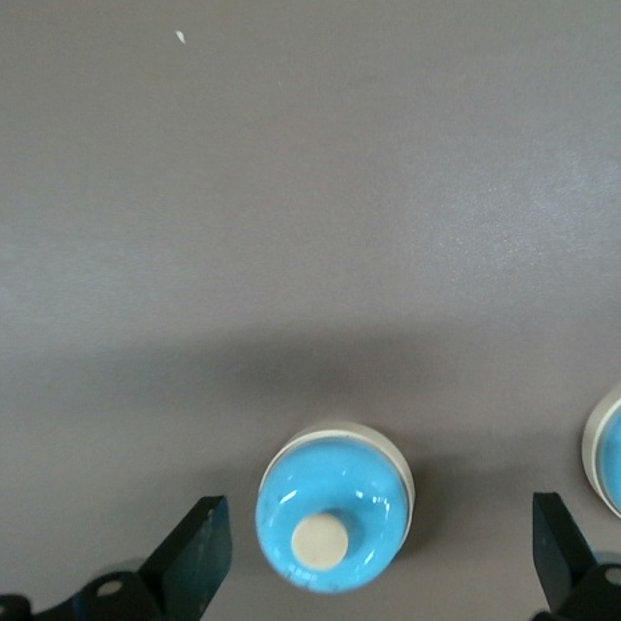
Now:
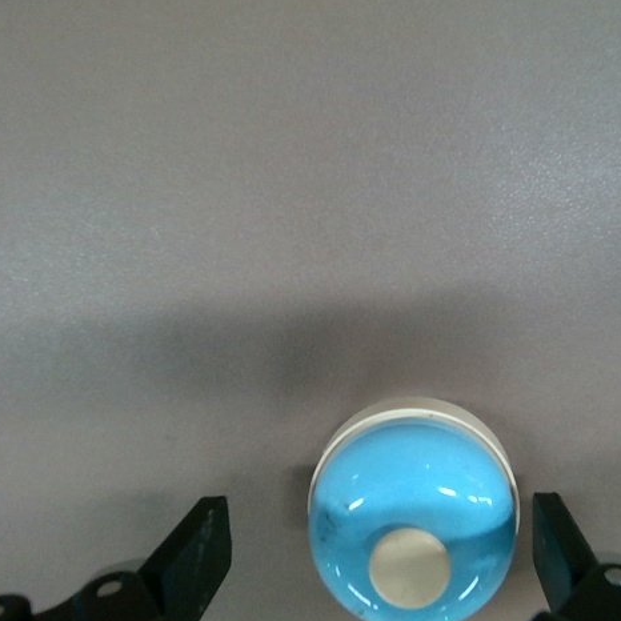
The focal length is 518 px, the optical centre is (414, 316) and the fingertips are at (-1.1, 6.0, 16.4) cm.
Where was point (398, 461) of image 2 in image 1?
[321, 468]
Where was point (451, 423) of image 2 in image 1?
[362, 441]
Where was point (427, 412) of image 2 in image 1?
[347, 432]
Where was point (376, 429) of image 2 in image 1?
[308, 445]
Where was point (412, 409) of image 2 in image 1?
[337, 430]
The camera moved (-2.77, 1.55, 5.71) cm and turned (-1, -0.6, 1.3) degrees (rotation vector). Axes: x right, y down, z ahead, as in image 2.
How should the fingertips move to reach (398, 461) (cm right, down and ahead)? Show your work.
In image 1: (321, 468)
Lens distortion: small
With the camera's turn undone = (321, 468) rotated by (1, 0.6, -1.3) degrees = (330, 460)
Disparity in x = 330 - 398 = -68 px
Pixels from centre = 330 - 414 = -84 px
Depth = (focal length * move right - pixels from centre * move ahead) / disparity = (518 * (-2.77) - (-84) * 5.71) / (-68) = (-1434.86 - (-479.64)) / (-68) = -955.22 / (-68) = 14.0 cm
Right of the camera = (x - centre x) * depth / focal length = (398 - 414) * 14.0 / 518 = -0.4 cm
Down from the camera = (y - centre y) * depth / focal length = (461 - 316) * 14.0 / 518 = 3.9 cm
From the fingertips = (right, down, depth) - fingertips = (-0.4, 3.9, 14.0) - (-1.1, 6.0, 16.4) = (0.7, -2.1, -2.4) cm
If I closed now, would that point be between the fingertips? no
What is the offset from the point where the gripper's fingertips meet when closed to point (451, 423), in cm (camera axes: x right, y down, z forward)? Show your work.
In image 1: (362, 441)
Lens distortion: small
With the camera's turn undone = (362, 441) rotated by (1, 0.6, -1.3) degrees = (370, 432)
Disparity in x = 370 - 451 = -81 px
Pixels from centre = 370 - 414 = -44 px
Depth = (focal length * move right - pixels from centre * move ahead) / disparity = (518 * (-2.77) - (-44) * 5.71) / (-81) = (-1434.86 - (-251.24)) / (-81) = -1183.62 / (-81) = 14.6 cm
Right of the camera = (x - centre x) * depth / focal length = (451 - 414) * 14.6 / 518 = 1.0 cm
Down from the camera = (y - centre y) * depth / focal length = (423 - 316) * 14.6 / 518 = 3.0 cm
From the fingertips = (right, down, depth) - fingertips = (1.0, 3.0, 14.6) - (-1.1, 6.0, 16.4) = (2.1, -3.0, -1.8) cm
If I closed now, would that point be between the fingertips? no
